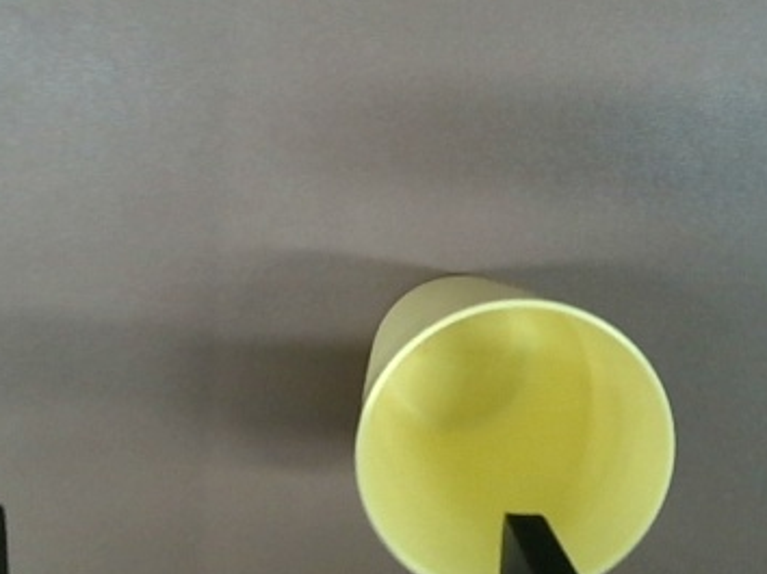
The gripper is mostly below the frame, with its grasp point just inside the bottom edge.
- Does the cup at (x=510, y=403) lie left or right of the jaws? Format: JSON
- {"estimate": "right"}
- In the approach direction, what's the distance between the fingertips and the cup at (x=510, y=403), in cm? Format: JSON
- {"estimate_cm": 11.5}
